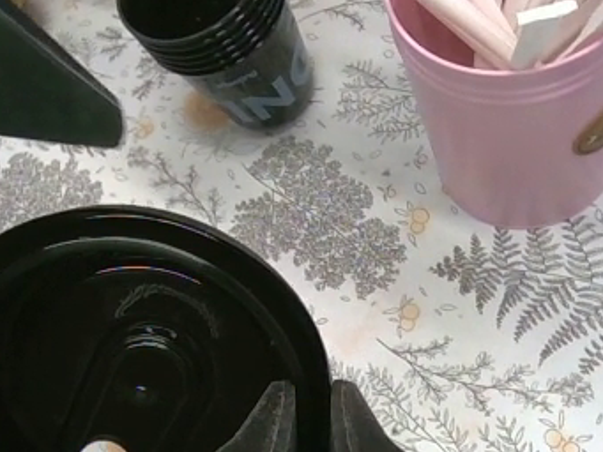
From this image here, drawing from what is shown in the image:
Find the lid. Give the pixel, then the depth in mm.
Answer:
(117, 373), 158 mm

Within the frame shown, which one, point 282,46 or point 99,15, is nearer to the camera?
point 282,46

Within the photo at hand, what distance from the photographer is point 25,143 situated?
0.56m

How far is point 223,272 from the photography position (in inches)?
5.70

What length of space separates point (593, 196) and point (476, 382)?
0.12m

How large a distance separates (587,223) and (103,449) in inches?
12.21

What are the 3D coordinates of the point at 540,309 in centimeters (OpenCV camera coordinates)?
(13.2, 4.6, 37.8)

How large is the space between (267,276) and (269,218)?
1.028 feet

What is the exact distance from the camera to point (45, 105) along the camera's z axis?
0.19 metres

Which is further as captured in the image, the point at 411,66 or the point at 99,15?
the point at 99,15

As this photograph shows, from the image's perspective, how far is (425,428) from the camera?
37.4 cm

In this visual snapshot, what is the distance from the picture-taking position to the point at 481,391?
1.221 ft

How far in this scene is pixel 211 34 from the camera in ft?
1.21

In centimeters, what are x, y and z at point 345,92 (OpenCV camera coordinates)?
(3.0, -8.7, 47.2)

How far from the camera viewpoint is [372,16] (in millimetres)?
488

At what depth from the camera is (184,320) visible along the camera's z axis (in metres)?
0.16

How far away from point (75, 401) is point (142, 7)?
301 millimetres

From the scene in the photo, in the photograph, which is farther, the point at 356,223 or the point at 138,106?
the point at 138,106
